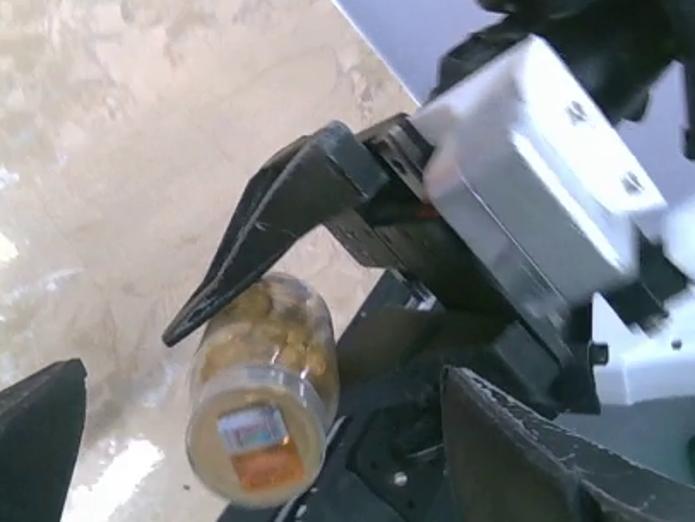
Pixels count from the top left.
depth of point x=278, y=464
Use inches. About 7.4 inches
Does point x=670, y=137 lie farther from the camera than point x=31, y=142? Yes
What's the camera's distance to point x=273, y=69 in inches? About 21.1 inches
